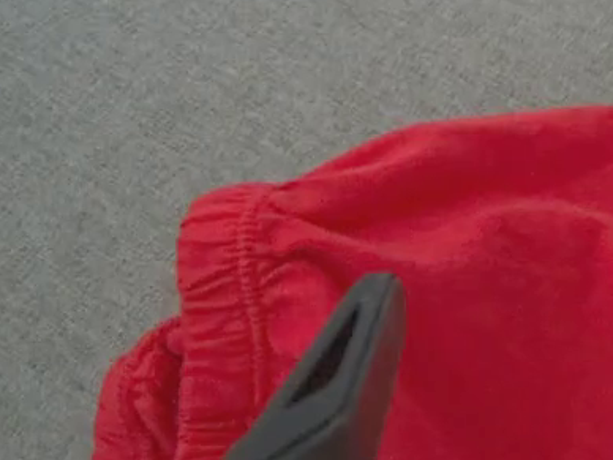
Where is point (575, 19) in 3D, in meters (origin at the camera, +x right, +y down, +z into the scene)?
(0.094, -0.076, 0.268)

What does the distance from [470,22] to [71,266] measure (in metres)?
0.14

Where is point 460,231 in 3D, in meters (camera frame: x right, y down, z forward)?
(0.034, 0.001, 0.180)

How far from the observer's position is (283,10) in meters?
0.28

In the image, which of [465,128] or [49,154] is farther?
[49,154]

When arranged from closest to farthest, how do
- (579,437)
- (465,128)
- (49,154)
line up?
(579,437), (465,128), (49,154)

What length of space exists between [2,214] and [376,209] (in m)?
0.12

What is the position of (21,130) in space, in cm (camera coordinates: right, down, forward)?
(-8.1, -3.0, 26.5)

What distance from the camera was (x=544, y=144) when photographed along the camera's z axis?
19.9 centimetres

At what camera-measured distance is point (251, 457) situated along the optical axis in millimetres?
82

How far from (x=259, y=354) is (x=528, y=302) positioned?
0.06m

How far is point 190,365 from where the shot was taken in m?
0.17

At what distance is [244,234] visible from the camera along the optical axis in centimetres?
17.3

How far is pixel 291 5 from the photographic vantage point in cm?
27.9

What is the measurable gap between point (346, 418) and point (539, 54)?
0.21 meters

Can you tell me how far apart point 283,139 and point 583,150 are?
3.69 inches

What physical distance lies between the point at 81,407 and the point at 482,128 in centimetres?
12.3

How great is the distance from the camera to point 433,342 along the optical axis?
0.16m

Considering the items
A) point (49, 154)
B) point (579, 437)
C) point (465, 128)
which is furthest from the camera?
point (49, 154)

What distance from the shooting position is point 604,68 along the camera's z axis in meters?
0.25

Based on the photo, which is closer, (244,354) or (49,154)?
(244,354)

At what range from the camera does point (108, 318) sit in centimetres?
23.3
